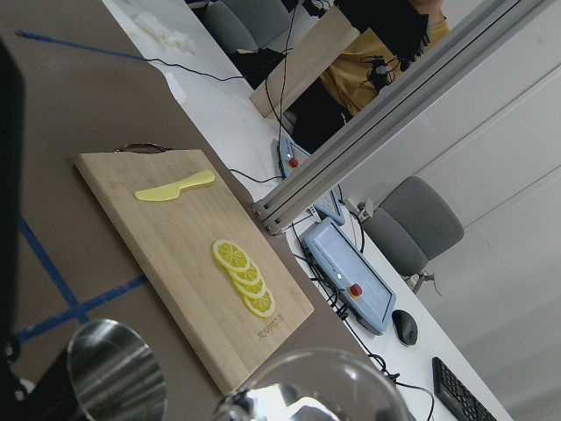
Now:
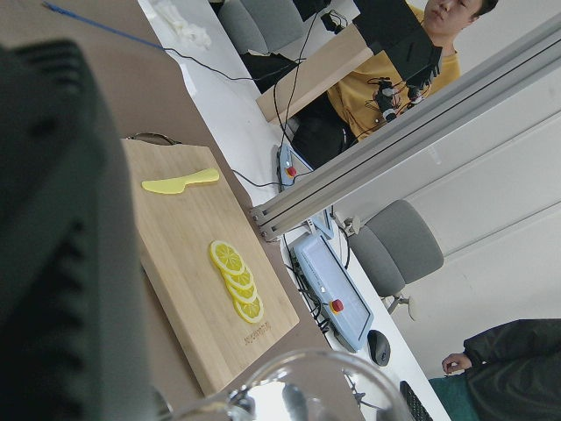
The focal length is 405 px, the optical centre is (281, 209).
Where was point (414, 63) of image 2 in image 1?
[400, 34]
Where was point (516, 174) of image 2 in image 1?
[527, 133]
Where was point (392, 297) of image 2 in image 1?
[416, 275]
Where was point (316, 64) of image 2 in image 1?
[303, 52]
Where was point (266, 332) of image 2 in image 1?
[279, 325]
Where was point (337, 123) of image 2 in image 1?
[336, 108]
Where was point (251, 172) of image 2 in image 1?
[252, 169]
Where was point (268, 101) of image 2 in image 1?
[261, 96]
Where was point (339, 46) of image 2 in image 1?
[324, 29]
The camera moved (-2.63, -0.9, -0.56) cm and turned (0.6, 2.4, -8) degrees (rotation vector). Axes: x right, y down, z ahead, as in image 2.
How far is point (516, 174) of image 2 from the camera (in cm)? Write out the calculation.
Same point in image 1: (527, 133)
Lens distortion: small
Without the rotation = (527, 133) rotated by (-0.6, -2.4, 8) degrees = (512, 172)
Parallax in x = 512 − 516 = -4 px, too small to triangulate
Depth ≈ 222.7 cm
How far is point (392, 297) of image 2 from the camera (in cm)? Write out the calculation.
Same point in image 1: (416, 275)
Lens distortion: small
Without the rotation = (416, 275) rotated by (-0.6, -2.4, 8) degrees = (387, 295)
Parallax in x = 387 − 392 = -5 px, too small to triangulate
Depth ≈ 221.5 cm
